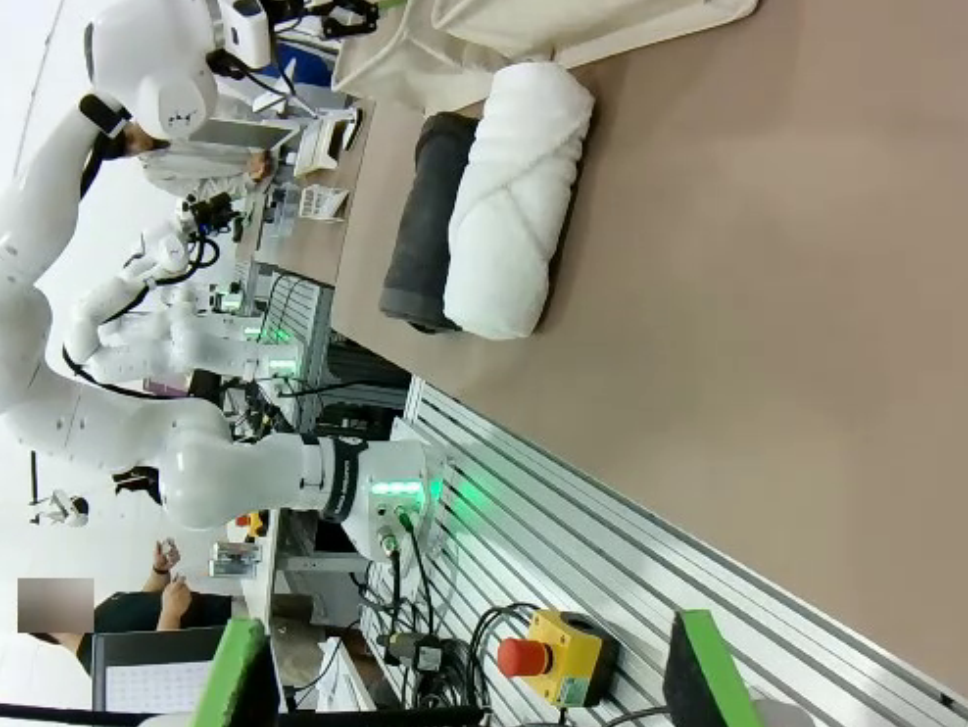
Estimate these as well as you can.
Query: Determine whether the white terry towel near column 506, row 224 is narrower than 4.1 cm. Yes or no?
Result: no
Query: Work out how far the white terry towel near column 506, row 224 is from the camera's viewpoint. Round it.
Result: The camera is 0.51 m from the white terry towel near column 506, row 224.
